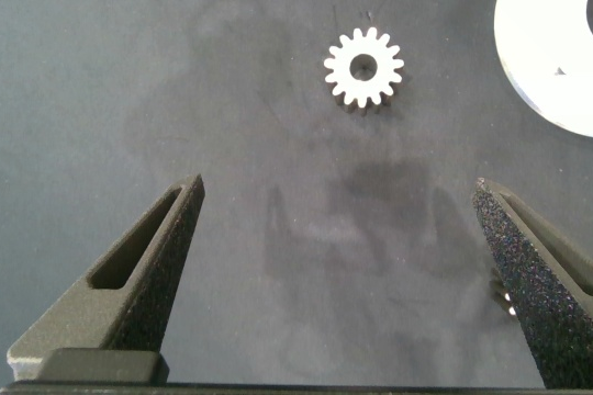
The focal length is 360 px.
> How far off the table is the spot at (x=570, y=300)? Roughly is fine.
~142 mm
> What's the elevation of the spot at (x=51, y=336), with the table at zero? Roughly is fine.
~166 mm
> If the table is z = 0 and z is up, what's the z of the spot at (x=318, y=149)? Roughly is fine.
~0 mm
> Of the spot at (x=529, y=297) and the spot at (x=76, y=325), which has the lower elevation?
the spot at (x=529, y=297)
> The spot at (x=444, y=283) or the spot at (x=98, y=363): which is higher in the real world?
the spot at (x=98, y=363)
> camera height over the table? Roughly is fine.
~223 mm
